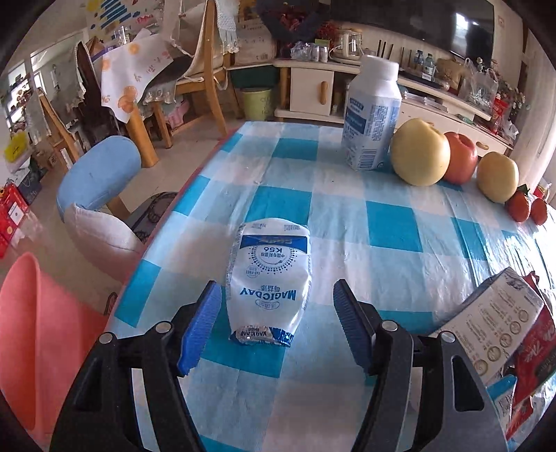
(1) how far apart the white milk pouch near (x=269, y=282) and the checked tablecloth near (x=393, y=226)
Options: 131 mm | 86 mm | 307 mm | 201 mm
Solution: 131 mm
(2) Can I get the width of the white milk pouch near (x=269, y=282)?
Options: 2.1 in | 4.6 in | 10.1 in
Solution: 2.1 in
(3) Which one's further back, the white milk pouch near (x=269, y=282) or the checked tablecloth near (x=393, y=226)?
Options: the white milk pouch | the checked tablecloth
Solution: the checked tablecloth
